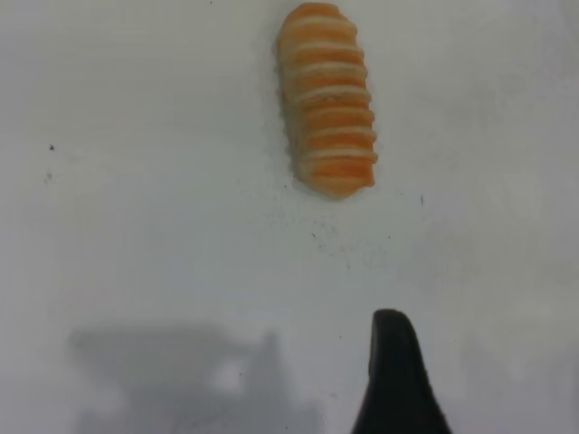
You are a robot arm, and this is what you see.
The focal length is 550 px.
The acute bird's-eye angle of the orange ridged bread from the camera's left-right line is 83°.
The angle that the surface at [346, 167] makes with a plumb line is 73°.
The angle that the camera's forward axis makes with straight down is 17°.
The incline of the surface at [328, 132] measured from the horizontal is 13°.
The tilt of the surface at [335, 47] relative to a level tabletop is 10°.
